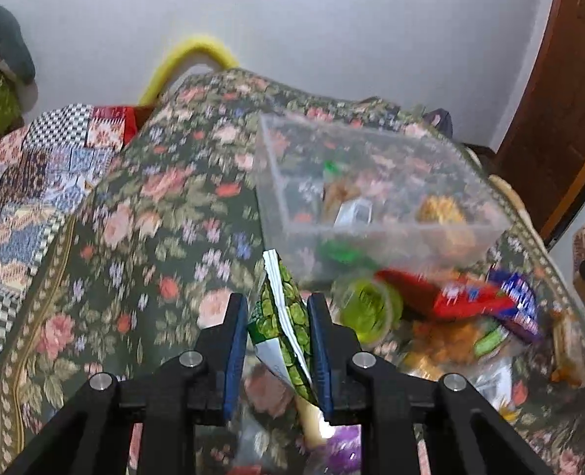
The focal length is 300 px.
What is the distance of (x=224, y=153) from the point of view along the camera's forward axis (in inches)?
14.54

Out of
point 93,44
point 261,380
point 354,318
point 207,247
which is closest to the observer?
point 261,380

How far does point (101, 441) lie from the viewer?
44mm

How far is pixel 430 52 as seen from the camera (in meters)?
1.335

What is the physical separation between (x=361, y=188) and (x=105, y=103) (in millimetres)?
1400

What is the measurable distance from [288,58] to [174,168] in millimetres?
1200

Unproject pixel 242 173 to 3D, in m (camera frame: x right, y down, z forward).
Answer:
(-0.060, -0.077, 0.354)

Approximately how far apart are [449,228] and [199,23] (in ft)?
4.387

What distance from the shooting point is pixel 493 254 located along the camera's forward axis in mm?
337

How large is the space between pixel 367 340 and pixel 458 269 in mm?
165

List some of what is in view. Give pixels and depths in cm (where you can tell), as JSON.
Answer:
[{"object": "clear plastic bin", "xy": [377, 194]}, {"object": "green pea snack packet", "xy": [281, 326], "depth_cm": 10.1}, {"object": "green jelly cup", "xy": [370, 302], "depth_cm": 21.3}, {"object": "red packet", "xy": [446, 297], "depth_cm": 18.2}, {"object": "dark floral bedspread", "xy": [142, 252], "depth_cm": 25.5}]

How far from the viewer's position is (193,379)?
0.071 m

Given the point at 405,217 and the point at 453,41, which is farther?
the point at 453,41

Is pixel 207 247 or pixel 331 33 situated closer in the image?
pixel 207 247

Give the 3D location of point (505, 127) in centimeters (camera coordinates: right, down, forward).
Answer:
(162.8, -80.8, 175.2)

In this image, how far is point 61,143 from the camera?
611mm

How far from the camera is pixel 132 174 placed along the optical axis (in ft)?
1.179

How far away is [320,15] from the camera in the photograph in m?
1.122
